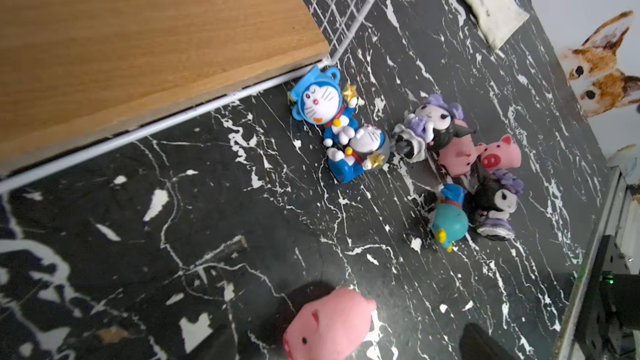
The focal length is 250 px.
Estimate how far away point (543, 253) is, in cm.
28.9
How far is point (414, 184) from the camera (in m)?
0.208
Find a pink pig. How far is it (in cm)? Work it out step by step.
Position in the image: (328, 329)
Edges: (296, 315), (357, 346)
Size in pixels = sqrt((357 - 296)^2 + (346 - 315)^2) = 68 px
Actual size: about 3.4 cm
Distance from the camera = focal length * actual size / size in pixels = 250 * 3.4 / 68 = 12.5 cm
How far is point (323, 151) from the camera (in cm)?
17.2
